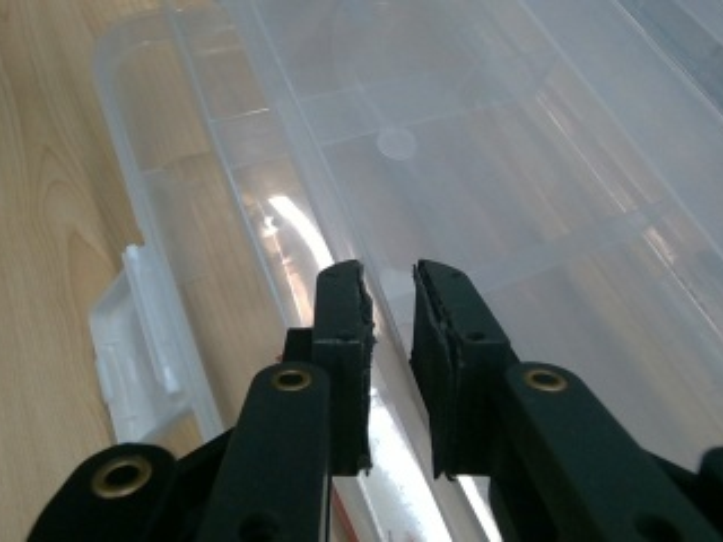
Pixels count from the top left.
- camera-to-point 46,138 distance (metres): 0.32
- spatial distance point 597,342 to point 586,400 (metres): 0.25
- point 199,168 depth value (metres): 0.33
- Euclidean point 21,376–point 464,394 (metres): 0.26
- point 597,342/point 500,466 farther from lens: point 597,342
